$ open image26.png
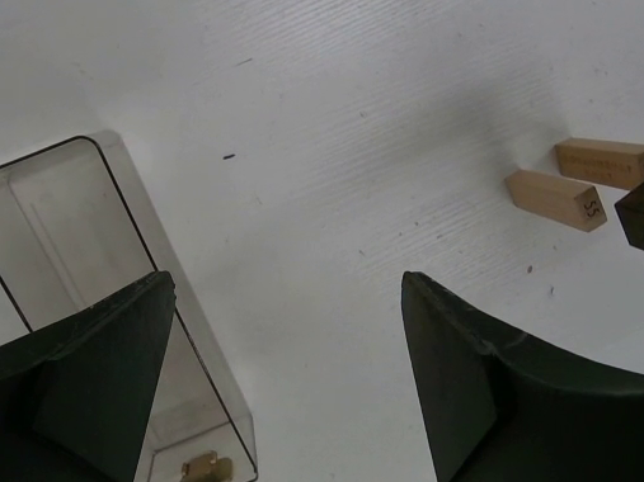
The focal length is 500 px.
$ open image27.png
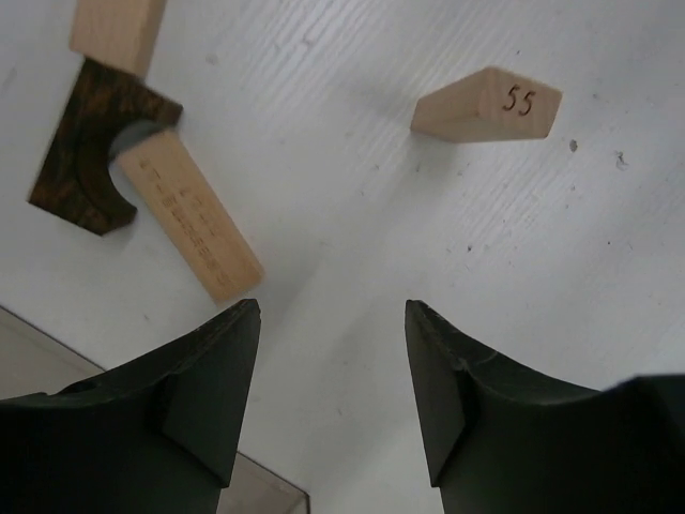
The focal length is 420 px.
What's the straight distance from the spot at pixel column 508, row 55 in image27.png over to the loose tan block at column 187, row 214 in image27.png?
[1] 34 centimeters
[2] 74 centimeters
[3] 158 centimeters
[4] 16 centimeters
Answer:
[4]
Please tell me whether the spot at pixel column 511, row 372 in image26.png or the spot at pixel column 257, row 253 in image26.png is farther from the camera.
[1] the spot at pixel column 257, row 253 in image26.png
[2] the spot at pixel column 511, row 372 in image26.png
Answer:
[1]
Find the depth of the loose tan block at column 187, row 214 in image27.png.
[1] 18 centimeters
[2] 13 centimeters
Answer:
[1]
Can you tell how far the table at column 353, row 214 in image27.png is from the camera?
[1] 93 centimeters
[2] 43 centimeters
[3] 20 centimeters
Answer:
[3]
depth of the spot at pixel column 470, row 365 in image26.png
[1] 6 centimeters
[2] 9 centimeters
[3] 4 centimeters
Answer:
[2]
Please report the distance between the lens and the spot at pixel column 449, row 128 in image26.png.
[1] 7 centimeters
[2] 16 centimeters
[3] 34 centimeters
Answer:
[3]
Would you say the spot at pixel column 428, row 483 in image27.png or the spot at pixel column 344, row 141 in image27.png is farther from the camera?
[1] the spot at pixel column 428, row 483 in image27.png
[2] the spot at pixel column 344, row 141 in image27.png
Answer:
[1]
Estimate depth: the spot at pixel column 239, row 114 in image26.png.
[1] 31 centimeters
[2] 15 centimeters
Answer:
[1]
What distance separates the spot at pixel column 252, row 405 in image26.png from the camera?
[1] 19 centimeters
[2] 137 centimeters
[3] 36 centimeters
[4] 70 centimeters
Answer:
[3]
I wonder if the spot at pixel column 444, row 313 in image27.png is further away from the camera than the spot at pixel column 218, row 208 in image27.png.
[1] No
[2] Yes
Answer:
[2]
